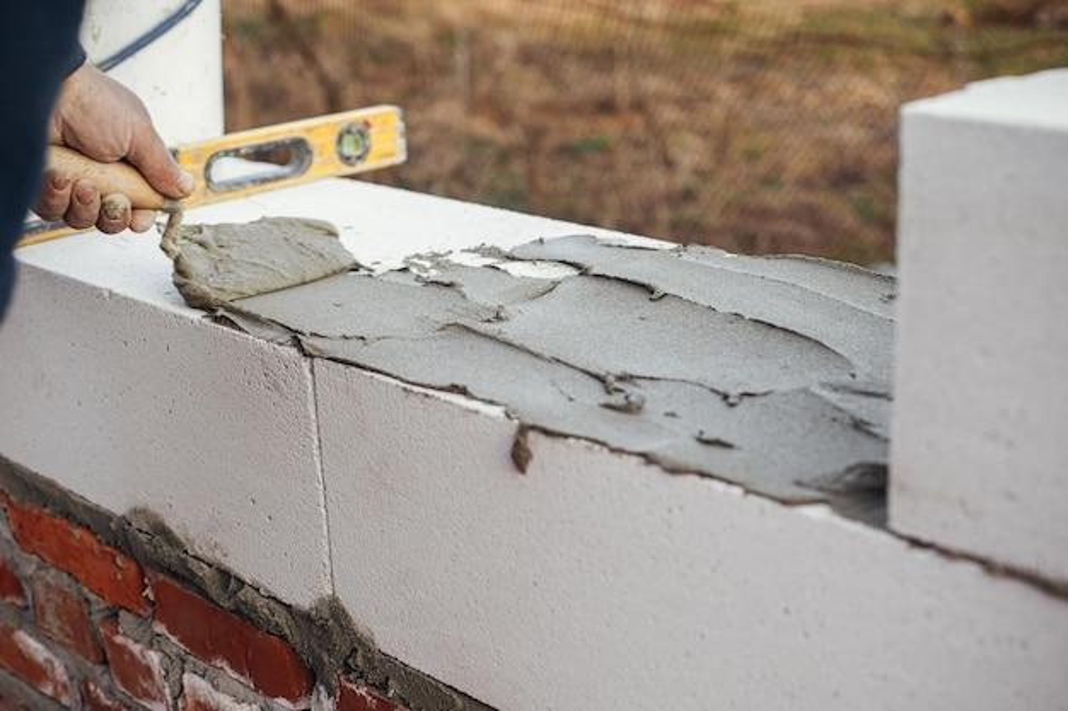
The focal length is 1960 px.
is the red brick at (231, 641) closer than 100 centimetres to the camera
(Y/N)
N.
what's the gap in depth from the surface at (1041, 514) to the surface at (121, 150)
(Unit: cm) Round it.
44 centimetres.
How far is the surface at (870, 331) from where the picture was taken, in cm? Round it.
154 centimetres.
